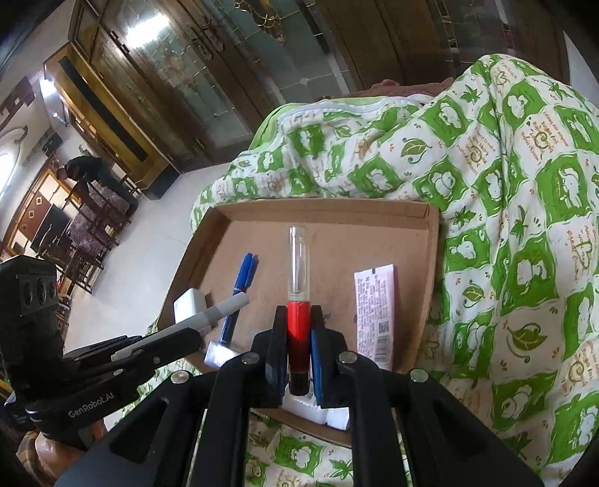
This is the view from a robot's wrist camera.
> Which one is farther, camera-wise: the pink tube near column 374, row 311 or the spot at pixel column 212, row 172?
the spot at pixel column 212, row 172
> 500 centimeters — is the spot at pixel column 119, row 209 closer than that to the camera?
yes
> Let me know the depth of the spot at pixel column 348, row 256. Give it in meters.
0.232 meters
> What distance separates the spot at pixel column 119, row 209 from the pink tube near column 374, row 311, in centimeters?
351.8 centimeters
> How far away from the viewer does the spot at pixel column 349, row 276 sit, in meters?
0.220 meters
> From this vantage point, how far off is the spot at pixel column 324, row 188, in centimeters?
26.5 centimeters
